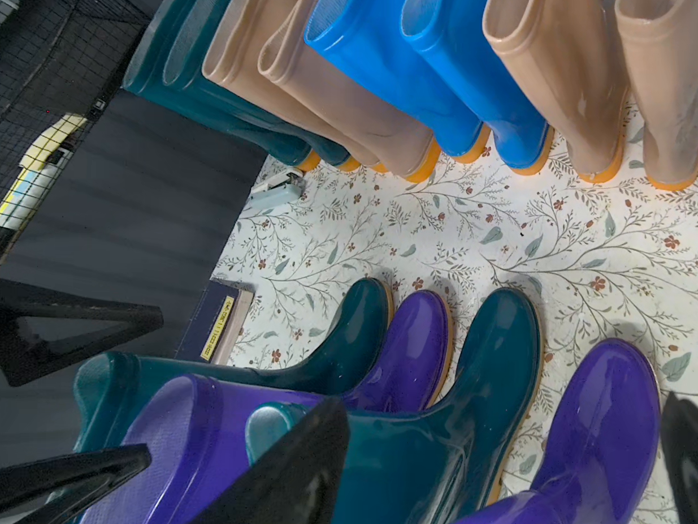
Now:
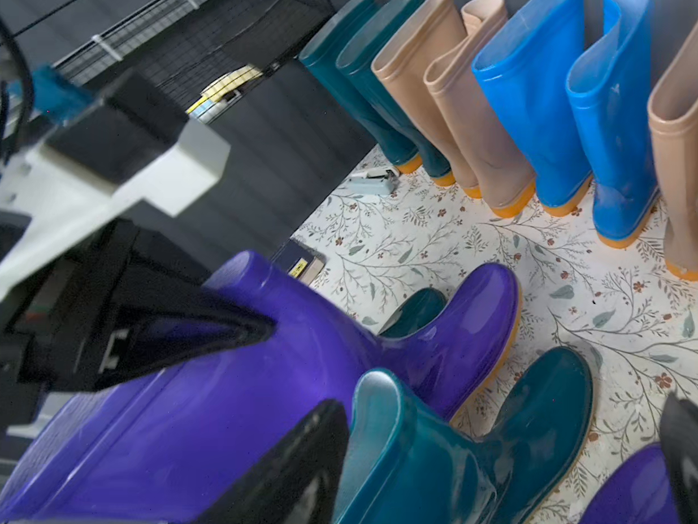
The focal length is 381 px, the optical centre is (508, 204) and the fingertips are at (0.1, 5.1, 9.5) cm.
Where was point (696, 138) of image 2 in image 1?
[545, 46]
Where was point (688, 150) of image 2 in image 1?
[540, 61]
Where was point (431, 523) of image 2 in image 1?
[395, 508]
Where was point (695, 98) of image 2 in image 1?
[526, 4]
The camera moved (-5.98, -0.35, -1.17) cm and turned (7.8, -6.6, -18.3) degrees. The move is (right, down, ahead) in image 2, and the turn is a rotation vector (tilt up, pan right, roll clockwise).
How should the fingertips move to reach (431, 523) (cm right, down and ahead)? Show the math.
Same point in image 1: (395, 508)
Lens distortion: small
With the camera's turn undone = (395, 508) rotated by (-7.8, 6.6, 18.3) degrees = (327, 536)
Disparity in x = 327 − 431 = -104 px
Pixels from centre = 327 − 508 = -181 px
Depth = (focal length × move right − pixels from centre × move ahead) ÷ disparity = (381 × (-5.98) − (-181) × (-1.17)) ÷ (-104) = (-2278.38 − 211.77) ÷ (-104) = -2490.15 ÷ (-104) = 23.9 cm
Right of the camera ≈ -4.8 cm
Down from the camera ≈ 18.7 cm
Offset = (right, down, depth) − fingertips = (-4.8, 18.7, 23.9) − (0.1, 5.1, 9.5) = (-4.9, 13.6, 14.4) cm
Between the fingers? no
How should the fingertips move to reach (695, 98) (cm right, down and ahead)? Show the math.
Same point in image 1: (526, 4)
Lens distortion: small
With the camera's turn undone = (526, 4) rotated by (-7.8, 6.6, 18.3) degrees = (619, 84)
Disparity in x = 619 − 695 = -76 px
Pixels from centre = 619 − 508 = 111 px
Depth = (focal length × move right − pixels from centre × move ahead) ÷ disparity = (381 × (-5.98) − 111 × (-1.17)) ÷ (-76) = (-2278.38 − (-129.87)) ÷ (-76) = -2148.51 ÷ (-76) = 28.3 cm
Right of the camera ≈ 13.9 cm
Down from the camera ≈ -7.3 cm
Offset = (right, down, depth) − fingertips = (13.9, -7.3, 28.3) − (0.1, 5.1, 9.5) = (13.8, -12.4, 18.8) cm
Between the fingers? no
